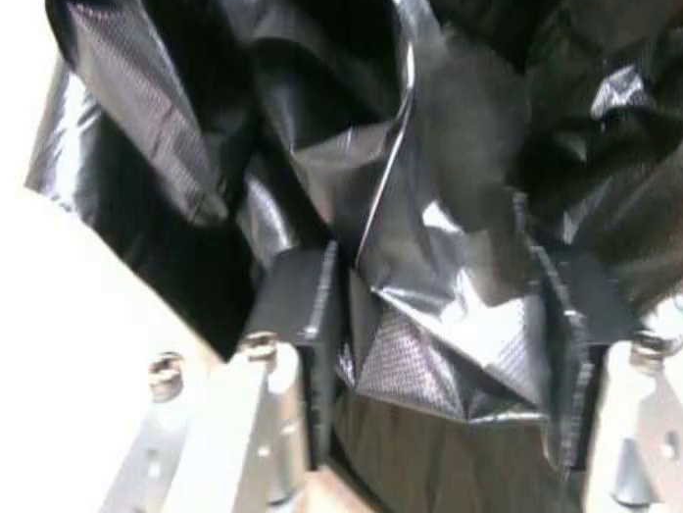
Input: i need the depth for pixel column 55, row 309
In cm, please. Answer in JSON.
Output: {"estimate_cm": 20.9}
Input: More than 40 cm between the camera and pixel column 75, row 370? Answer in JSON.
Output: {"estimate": false}
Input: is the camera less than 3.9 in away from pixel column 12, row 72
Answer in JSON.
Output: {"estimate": false}
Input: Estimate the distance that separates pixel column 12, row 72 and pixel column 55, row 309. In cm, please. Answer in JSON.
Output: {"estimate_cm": 7.6}
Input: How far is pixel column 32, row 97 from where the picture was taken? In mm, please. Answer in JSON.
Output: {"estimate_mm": 209}
